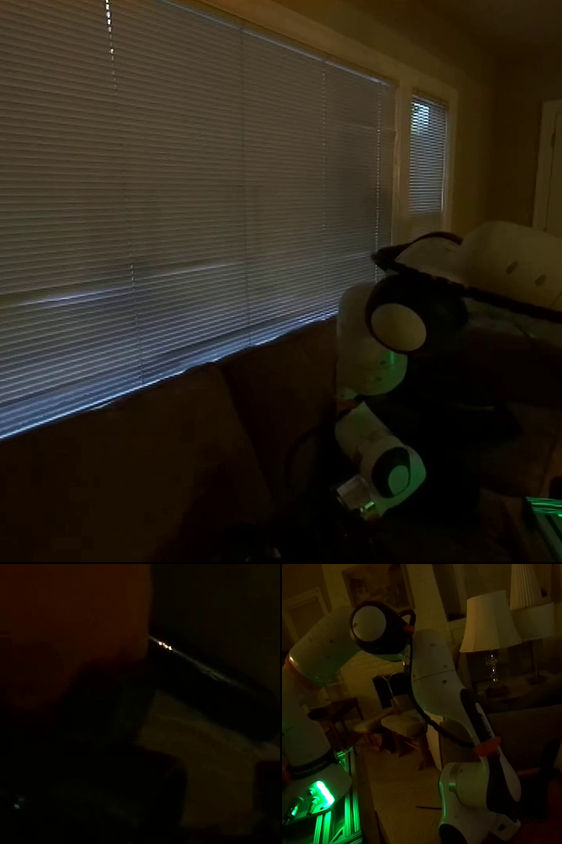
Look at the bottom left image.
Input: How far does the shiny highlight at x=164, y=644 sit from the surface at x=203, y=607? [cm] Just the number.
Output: 4.2
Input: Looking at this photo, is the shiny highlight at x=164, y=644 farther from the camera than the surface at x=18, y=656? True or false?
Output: True.
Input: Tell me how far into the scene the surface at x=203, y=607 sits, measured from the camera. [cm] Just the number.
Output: 48.6
